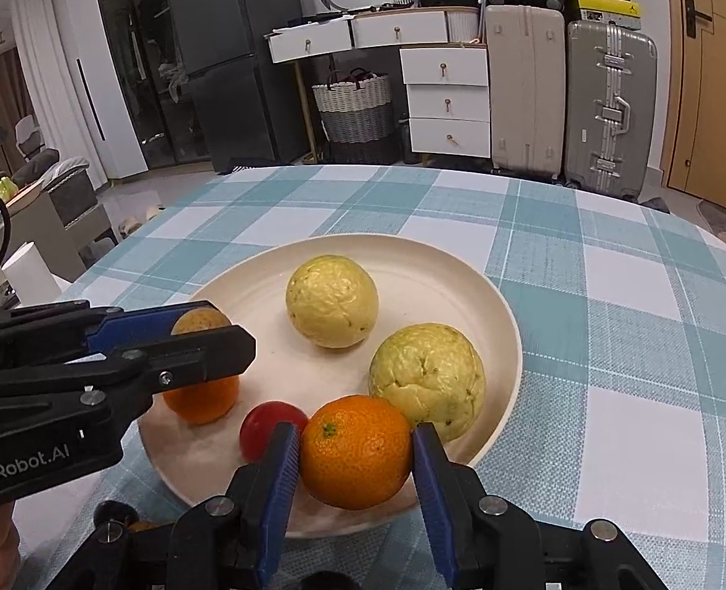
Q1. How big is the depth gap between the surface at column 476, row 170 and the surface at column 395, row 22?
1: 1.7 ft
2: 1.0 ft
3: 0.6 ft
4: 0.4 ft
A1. 2

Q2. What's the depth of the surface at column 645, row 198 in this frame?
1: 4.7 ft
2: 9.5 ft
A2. 1

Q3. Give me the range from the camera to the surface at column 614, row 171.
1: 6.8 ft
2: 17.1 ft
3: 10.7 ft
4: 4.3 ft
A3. 4

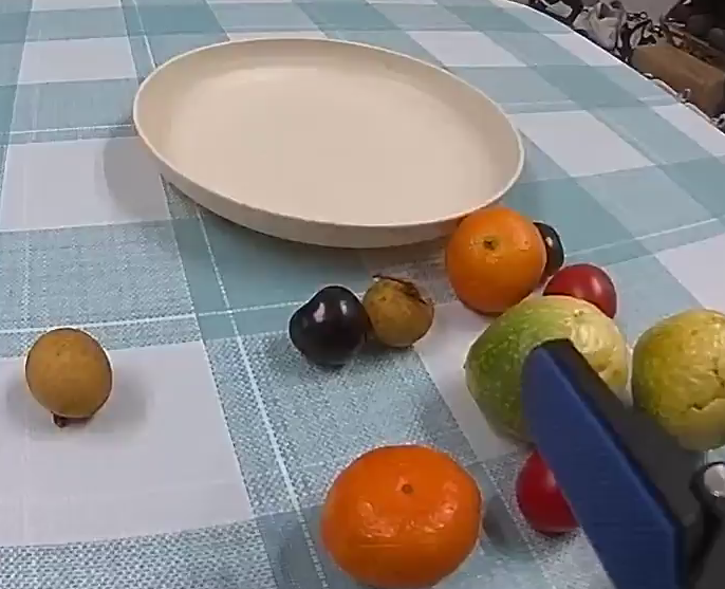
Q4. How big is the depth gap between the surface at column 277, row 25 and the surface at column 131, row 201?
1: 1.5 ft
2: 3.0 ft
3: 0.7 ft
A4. 3

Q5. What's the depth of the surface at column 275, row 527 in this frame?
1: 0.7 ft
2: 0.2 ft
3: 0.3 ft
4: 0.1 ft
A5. 1

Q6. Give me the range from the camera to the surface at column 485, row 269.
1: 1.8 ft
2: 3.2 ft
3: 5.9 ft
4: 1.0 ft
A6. 4

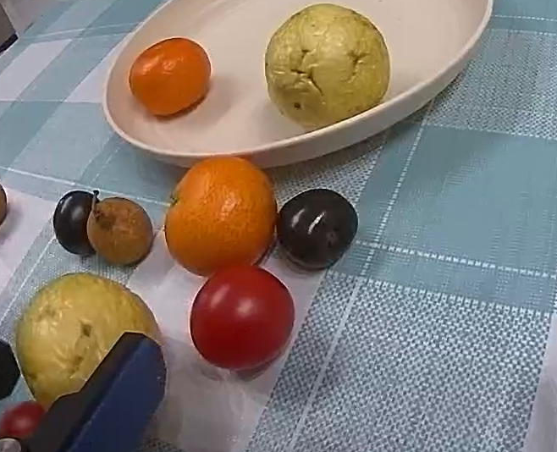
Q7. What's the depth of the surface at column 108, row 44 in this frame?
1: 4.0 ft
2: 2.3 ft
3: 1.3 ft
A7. 3

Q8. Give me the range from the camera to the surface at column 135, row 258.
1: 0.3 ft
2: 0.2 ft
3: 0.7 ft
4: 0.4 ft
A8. 3

